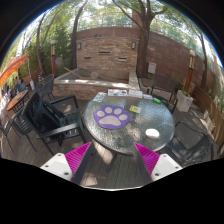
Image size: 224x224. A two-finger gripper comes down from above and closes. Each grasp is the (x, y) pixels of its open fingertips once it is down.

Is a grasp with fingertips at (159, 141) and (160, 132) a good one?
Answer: No

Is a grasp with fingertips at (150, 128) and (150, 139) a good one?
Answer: Yes

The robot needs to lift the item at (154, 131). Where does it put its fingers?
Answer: [[147, 128], [147, 138]]

